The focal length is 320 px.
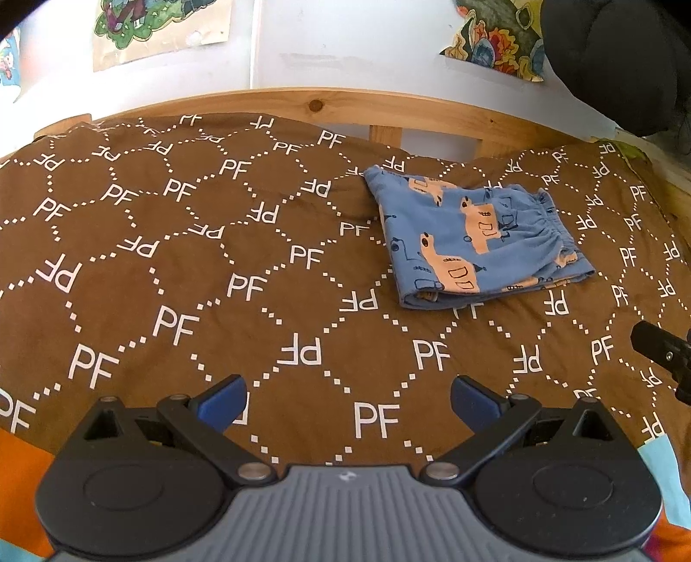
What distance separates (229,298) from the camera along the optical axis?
24.9cm

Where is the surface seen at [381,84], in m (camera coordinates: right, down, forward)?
(0.054, -0.357, 0.449)

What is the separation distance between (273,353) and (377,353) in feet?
0.26

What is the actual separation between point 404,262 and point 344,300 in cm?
6.2

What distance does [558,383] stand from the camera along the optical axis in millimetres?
244

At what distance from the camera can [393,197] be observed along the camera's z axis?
1.038ft

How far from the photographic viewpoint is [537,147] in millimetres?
470

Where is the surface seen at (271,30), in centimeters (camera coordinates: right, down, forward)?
(-12.5, -42.8, 36.5)

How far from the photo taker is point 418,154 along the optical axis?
18.63 inches

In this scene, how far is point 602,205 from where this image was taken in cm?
34.1

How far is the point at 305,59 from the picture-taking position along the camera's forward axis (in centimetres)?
40.7

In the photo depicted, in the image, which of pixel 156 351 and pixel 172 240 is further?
pixel 172 240

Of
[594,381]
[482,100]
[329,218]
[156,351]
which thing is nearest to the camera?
[156,351]

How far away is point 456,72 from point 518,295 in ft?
1.44

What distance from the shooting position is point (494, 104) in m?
0.48

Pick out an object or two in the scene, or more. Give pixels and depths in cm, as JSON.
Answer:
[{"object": "brown bedspread", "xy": [215, 268], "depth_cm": 25.5}, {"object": "wooden bed rail", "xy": [346, 108], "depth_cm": 41.1}]

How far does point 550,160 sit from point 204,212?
0.52 metres

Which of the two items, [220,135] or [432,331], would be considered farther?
[220,135]
